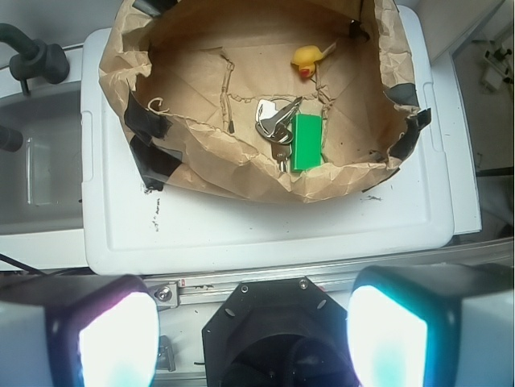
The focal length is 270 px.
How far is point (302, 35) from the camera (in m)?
0.30
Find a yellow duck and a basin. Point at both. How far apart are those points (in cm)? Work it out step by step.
Yellow duck: at (305, 59), depth ~ 28.1 cm
Basin: at (53, 165), depth ~ 31.7 cm
Difference in the image plane ~ 32.2 cm
Depth difference = 31.7 - 28.1 = 3.6 cm
Total distance = sqrt(difference in the image plane**2 + depth difference**2) = sqrt(32.2**2 + 3.6**2) = 32.4 cm
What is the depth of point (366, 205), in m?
0.29
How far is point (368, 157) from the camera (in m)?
0.28
